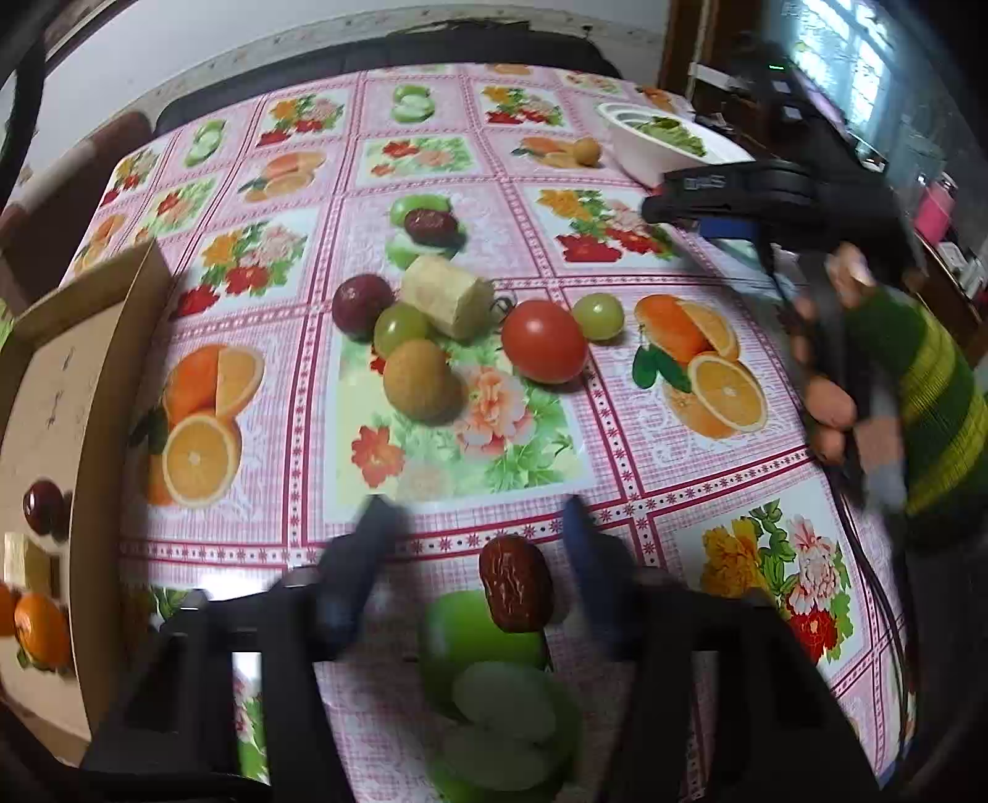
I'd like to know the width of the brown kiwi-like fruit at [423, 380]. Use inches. I'd put it at 1.0 in.
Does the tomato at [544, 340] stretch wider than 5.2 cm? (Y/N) N.
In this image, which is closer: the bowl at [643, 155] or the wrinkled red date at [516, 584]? The wrinkled red date is nearer.
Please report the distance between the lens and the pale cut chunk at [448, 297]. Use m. 0.146 m, roughly.
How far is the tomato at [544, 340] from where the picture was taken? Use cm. Its depth is about 13.6 cm.
